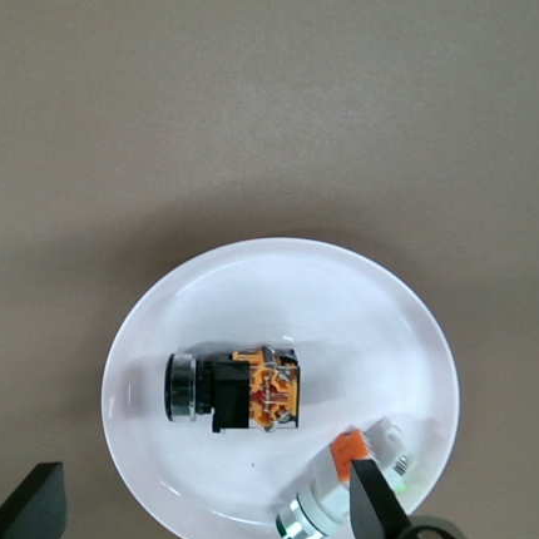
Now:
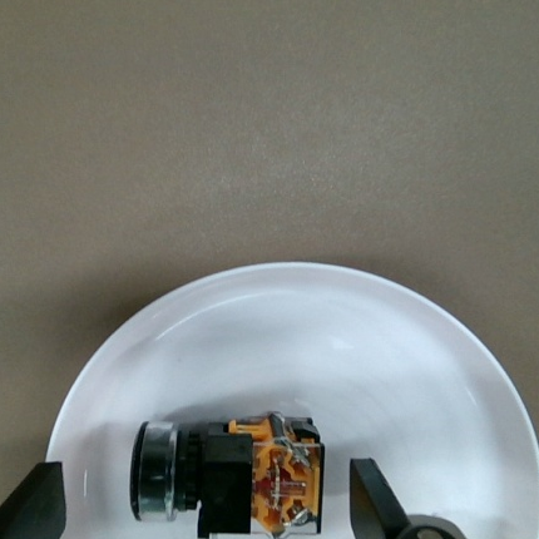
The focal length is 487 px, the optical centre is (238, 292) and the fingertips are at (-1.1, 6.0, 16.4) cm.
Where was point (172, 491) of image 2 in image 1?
[194, 401]
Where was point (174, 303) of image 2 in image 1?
[190, 268]
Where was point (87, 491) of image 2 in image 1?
[131, 405]
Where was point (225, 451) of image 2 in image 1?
[230, 373]
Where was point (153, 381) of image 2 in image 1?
[176, 324]
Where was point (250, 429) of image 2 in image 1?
[247, 357]
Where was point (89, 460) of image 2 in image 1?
[132, 383]
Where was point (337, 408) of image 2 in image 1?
[312, 341]
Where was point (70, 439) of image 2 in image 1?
[118, 368]
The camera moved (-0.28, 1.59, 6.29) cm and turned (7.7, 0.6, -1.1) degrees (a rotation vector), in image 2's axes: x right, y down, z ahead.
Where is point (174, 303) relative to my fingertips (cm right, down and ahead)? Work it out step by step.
Match in image 1: (190, 268)
Lens distortion: small
With the camera's turn undone = (190, 268) rotated by (-7.7, -0.6, 1.1) degrees = (185, 333)
Shift in y = 333 − 303 = 30 px
Pixels from centre = 333 − 292 = 41 px
Depth = (focal length × move down − pixels from centre × move ahead) ÷ shift = (487 × 1.59 − 41 × 6.29) ÷ 30 = (774.33 − 257.89) ÷ 30 = 516.44 ÷ 30 = 17.2 cm
Right of the camera = (x − centre x) × depth ÷ focal length = (174 − 238) × 17.2 ÷ 487 = -2.3 cm
Down from the camera = (y − centre y) × depth ÷ focal length = (303 − 292) × 17.2 ÷ 487 = 0.4 cm
Offset = (right, down, depth) − fingertips = (-2.3, 0.4, 17.2) − (-1.1, 6.0, 16.4) = (-1.2, -5.6, 0.8) cm
Would closing now pinch that exact spot? no
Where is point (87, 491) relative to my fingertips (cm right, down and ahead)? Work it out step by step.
Match in image 1: (131, 405)
Lens distortion: small
With the camera's turn undone = (131, 405) rotated by (-7.7, -0.6, 1.1) degrees = (118, 475)
Shift in x = 118 − 87 = 31 px
Pixels from centre = 118 − 238 = -120 px
Depth = (focal length × move right − pixels from centre × move ahead) ÷ shift = (487 × (-0.28) − (-120) × 6.29) ÷ 31 = (-136.36 − (-754.8)) ÷ 31 = 618.44 ÷ 31 = 19.9 cm
Right of the camera ≈ -6.3 cm
Down from the camera ≈ 8.3 cm
Offset = (right, down, depth) − fingertips = (-6.3, 8.3, 19.9) − (-1.1, 6.0, 16.4) = (-5.2, 2.3, 3.5) cm
Would closing now pinch that exact spot? no
